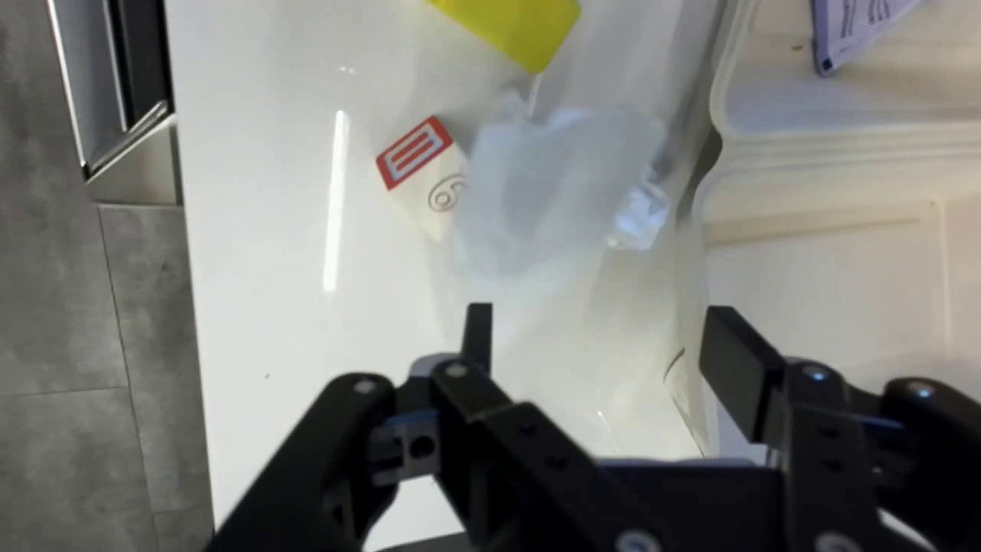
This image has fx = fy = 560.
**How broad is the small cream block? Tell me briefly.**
That'd be about 3.2 cm.

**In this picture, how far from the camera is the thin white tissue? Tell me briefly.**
24.7 cm, roughly.

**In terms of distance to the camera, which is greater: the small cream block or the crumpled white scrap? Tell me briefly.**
The crumpled white scrap lies farther out.

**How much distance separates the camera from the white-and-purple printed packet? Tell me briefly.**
I'd estimate 25.6 cm.

